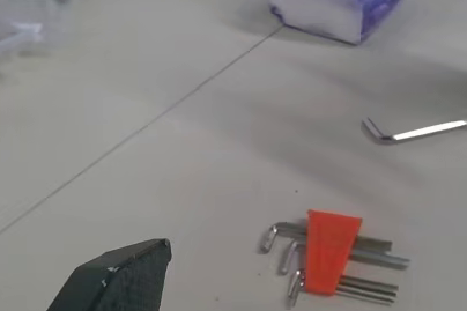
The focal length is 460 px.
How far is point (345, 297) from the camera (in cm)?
21.6
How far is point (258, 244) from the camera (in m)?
0.237
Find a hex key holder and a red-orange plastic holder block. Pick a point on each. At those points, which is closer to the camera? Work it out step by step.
Hex key holder: pixel (376, 135), depth ~ 29.9 cm
Red-orange plastic holder block: pixel (333, 231), depth ~ 23.7 cm
Depths: 23.7 < 29.9
Closer: red-orange plastic holder block
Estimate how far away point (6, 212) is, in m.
0.249
